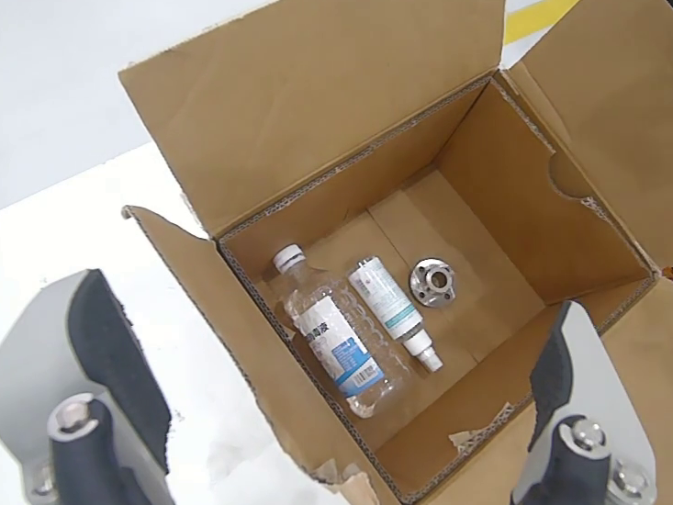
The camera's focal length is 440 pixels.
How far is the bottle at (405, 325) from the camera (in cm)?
46.3
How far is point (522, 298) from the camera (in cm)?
52.2
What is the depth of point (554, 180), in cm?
41.0
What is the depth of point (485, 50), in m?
0.375
